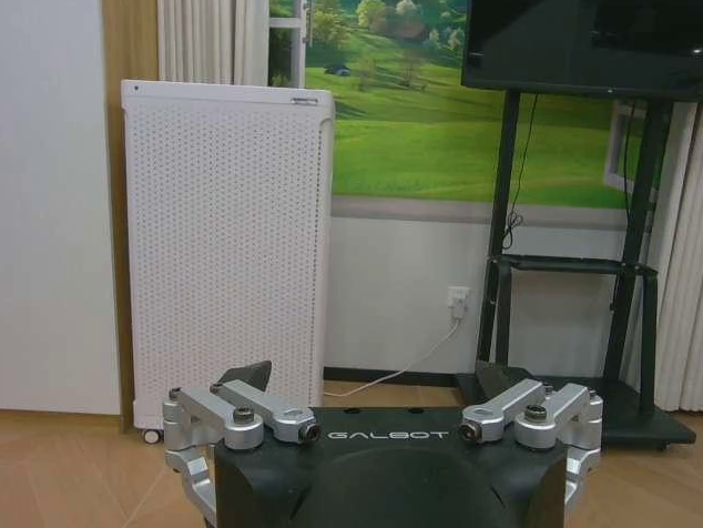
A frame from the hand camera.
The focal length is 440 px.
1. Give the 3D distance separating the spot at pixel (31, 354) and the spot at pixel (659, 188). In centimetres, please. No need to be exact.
224 cm.
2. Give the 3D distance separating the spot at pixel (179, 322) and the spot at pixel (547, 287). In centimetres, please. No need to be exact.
139 cm.
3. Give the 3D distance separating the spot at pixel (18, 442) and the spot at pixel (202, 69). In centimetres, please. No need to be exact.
132 cm.
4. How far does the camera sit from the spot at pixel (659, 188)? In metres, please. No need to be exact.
1.64 m.
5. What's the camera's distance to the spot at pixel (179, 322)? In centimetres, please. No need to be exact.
126 cm.
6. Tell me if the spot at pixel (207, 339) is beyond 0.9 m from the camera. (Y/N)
Y.
